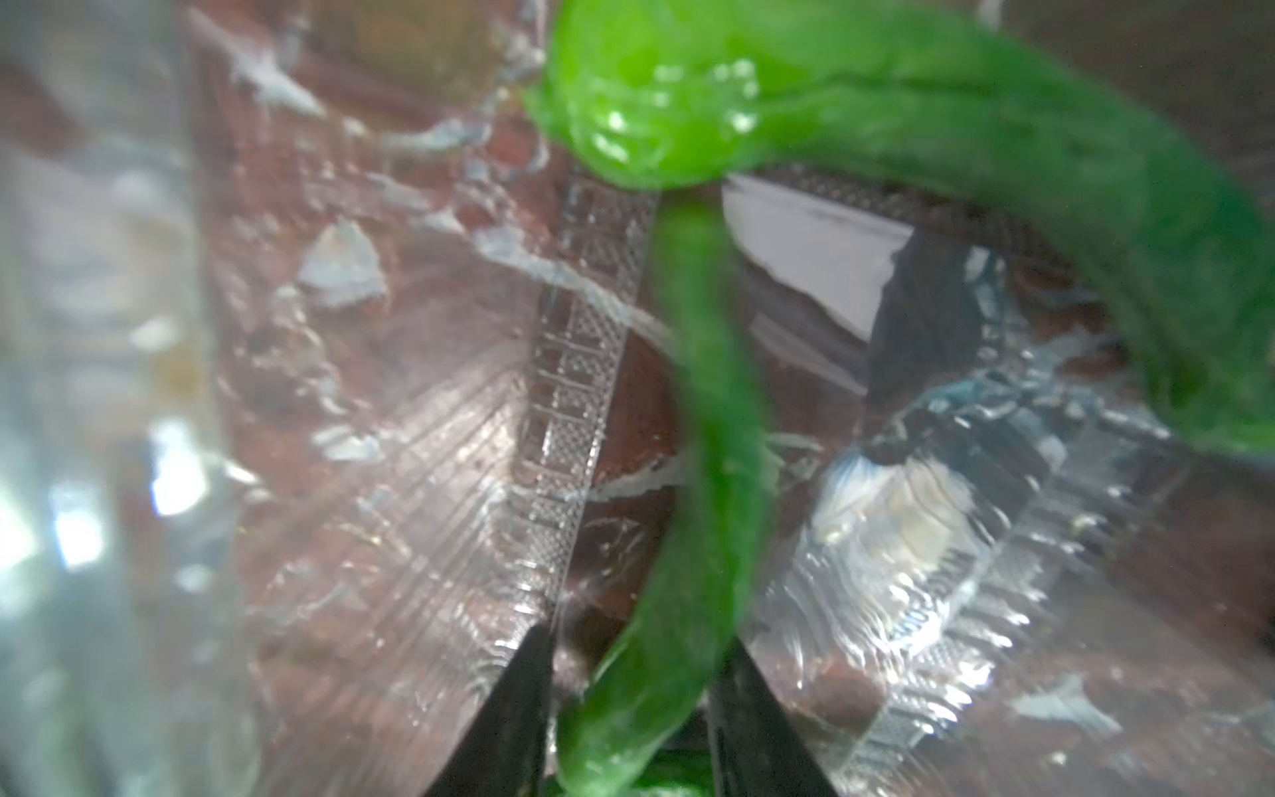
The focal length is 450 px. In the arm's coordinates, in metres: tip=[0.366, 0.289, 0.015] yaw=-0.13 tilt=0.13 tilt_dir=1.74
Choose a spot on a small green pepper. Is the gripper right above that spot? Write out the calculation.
Small green pepper: at (711, 449)
Where the gripper would land: (629, 646)
Offset right in the image: about 0.014 m
Offset up in the image: about 0.044 m
Image right, in the arm's axes = (cos(yaw), sin(yaw)) = (cos(-0.13), sin(-0.13)) = (0.992, -0.130)
Image up, in the arm's axes = (-sin(yaw), cos(yaw)) = (0.130, 0.992)
Move = offset right * image right + offset up * image up = 0.014 * (0.992, -0.130) + 0.044 * (0.130, 0.992) = (0.020, 0.042) m
New position = tip + move = (0.366, 0.289) + (0.020, 0.042) = (0.386, 0.331) m
Distance to move = sqrt(0.020^2 + 0.042^2) = 0.047 m
Lined up (within 0.02 m)? 0.047 >= 0.02, so no
